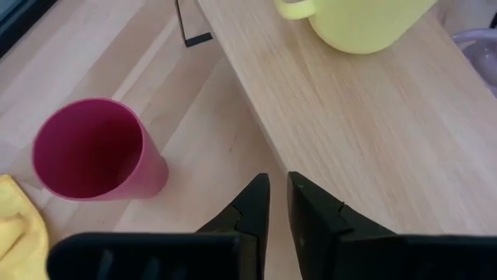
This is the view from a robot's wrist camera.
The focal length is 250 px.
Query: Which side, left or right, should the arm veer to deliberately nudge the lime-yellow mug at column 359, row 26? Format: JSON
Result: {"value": "right"}
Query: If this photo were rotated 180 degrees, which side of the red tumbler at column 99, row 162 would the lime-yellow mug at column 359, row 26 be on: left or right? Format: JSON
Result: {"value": "left"}
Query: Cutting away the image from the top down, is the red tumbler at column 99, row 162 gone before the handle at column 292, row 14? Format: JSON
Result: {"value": "no"}
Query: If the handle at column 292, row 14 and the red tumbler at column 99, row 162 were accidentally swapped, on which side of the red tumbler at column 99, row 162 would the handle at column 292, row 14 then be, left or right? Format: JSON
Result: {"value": "left"}
